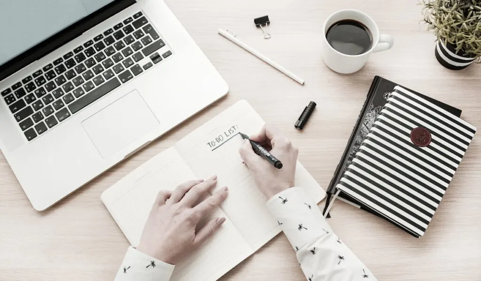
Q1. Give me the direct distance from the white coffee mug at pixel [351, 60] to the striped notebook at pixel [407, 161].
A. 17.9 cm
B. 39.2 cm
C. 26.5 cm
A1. A

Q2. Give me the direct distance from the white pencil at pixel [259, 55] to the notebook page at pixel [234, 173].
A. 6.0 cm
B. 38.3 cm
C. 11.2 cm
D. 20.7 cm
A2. D

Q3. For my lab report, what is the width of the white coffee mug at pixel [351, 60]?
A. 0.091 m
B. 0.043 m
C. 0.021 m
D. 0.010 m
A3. A

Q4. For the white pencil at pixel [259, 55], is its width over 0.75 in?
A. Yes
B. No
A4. B

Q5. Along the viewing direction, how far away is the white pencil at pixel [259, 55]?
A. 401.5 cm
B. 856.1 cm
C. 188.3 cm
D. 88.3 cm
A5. D

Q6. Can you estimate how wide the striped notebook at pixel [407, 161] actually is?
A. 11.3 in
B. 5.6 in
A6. B

